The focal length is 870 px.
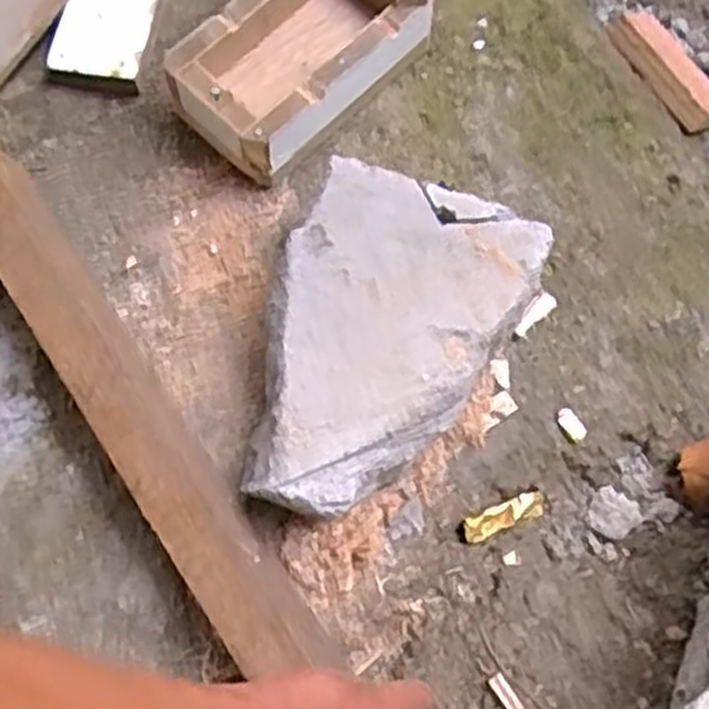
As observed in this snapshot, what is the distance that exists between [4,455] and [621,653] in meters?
0.379

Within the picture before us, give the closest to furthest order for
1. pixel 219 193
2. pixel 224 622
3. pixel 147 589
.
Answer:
1. pixel 224 622
2. pixel 147 589
3. pixel 219 193

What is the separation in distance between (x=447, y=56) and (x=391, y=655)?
0.405 metres

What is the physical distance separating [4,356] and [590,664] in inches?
15.57

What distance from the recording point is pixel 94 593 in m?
0.502

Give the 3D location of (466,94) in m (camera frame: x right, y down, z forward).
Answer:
(0.080, -0.185, 0.611)

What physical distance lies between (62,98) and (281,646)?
395 millimetres

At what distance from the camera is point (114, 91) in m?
0.589

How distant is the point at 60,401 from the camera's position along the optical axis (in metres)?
0.533

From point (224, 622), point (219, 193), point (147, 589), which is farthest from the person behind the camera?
point (219, 193)

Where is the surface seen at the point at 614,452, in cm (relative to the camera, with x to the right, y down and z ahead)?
(15.8, 5.9, 54.6)

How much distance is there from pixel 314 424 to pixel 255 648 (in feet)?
0.387

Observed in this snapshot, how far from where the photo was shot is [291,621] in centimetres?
46.0

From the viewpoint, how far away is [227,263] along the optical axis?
0.563 metres

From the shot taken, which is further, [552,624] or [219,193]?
[219,193]

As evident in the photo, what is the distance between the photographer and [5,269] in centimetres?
50.2

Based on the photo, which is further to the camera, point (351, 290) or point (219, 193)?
point (219, 193)

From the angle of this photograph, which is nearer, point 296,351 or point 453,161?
point 296,351

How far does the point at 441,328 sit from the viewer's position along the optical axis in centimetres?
47.9

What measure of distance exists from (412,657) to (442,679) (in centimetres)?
2.0

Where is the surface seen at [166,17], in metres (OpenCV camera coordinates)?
(-0.136, -0.244, 0.606)

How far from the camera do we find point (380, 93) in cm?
60.5

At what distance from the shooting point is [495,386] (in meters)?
0.542
